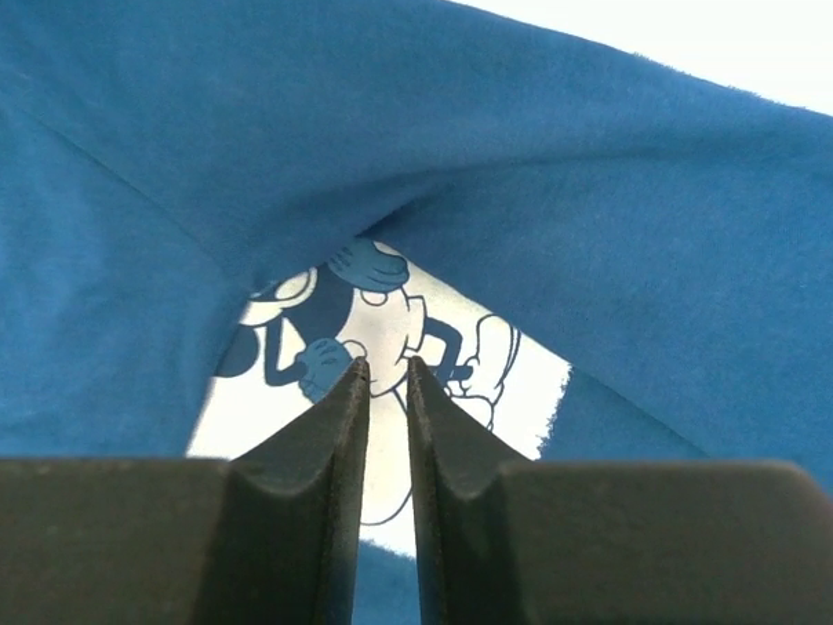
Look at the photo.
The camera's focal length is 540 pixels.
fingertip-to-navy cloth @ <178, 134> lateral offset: left by 2.8 inches
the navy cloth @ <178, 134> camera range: 7.2 inches
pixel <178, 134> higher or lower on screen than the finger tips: higher
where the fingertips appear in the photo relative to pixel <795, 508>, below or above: above
